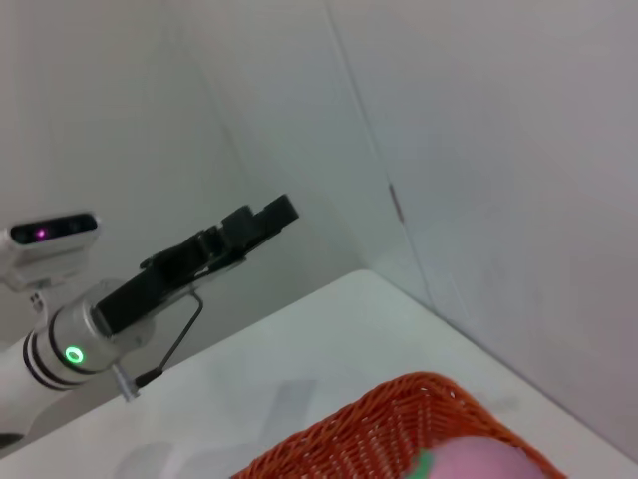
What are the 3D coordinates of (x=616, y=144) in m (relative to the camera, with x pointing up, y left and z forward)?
(0.050, -0.150, 0.314)

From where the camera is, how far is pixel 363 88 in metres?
0.542

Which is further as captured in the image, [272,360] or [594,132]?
[272,360]

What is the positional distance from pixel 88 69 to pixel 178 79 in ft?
0.451

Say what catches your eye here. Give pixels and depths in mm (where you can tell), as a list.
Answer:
- peach [470,467]
- basket [398,410]: 472 mm

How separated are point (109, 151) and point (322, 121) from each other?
1.517 feet

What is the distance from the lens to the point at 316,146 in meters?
0.729

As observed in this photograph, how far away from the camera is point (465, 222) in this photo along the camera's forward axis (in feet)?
1.639

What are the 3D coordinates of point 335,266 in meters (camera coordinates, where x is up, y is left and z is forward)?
(-0.040, -0.015, 0.925)

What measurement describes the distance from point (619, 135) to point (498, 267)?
0.635ft

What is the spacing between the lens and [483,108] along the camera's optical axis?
399mm

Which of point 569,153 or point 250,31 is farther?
point 250,31

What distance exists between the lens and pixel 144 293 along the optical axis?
0.365 meters

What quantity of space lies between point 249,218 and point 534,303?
0.240 m

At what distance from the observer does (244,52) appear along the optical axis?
0.790 metres

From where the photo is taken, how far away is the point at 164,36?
963 mm

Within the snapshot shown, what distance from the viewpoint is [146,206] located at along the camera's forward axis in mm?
1027

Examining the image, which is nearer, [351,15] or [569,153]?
[569,153]
